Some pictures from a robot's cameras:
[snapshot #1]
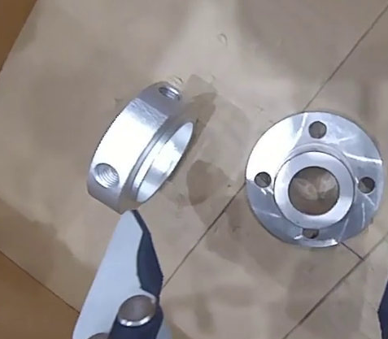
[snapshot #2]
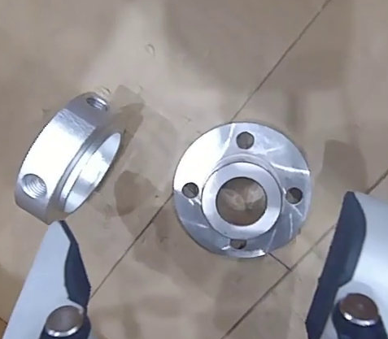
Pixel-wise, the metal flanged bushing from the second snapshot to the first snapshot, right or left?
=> right
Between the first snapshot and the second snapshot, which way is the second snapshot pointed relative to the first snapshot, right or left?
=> right
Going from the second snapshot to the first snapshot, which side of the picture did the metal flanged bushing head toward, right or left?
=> right
